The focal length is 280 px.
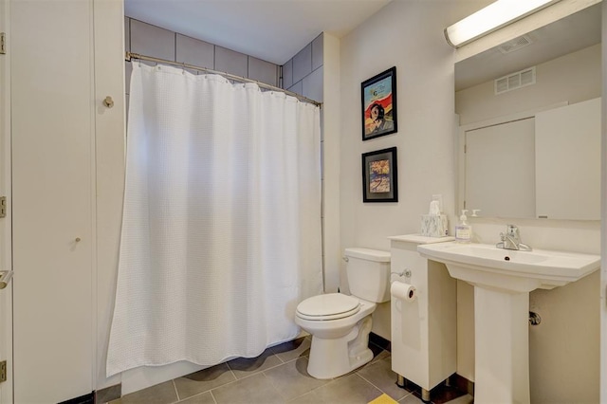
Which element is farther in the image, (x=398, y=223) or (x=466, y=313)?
(x=398, y=223)

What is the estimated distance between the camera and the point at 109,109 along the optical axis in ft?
4.96

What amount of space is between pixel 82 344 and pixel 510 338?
2046 millimetres

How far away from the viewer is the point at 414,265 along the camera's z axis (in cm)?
155

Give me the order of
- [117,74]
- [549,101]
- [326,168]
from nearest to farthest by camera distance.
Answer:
[549,101] < [117,74] < [326,168]

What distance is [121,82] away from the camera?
1543mm

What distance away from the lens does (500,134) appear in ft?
4.82

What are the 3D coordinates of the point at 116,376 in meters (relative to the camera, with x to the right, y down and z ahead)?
(-1.02, 0.96, 1.54)

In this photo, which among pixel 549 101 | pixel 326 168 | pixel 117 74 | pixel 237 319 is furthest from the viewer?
pixel 326 168

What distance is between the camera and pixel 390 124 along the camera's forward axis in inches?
78.2

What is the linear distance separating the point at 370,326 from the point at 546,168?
1.39 meters

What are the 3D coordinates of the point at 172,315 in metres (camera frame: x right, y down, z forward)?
(-0.77, 0.66, 1.65)

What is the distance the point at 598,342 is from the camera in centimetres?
120

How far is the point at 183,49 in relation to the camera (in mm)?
2367

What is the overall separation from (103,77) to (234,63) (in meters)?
1.37

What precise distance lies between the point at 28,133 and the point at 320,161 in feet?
5.81

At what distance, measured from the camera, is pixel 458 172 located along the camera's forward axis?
5.27 feet

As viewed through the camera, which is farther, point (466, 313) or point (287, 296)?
point (287, 296)

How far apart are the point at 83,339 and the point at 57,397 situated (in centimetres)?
28

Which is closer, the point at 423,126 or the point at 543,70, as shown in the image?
the point at 543,70

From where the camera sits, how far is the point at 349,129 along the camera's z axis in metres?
2.34

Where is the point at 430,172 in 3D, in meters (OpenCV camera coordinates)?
(0.79, -0.19, 1.75)

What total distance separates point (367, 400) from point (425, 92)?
1.84m
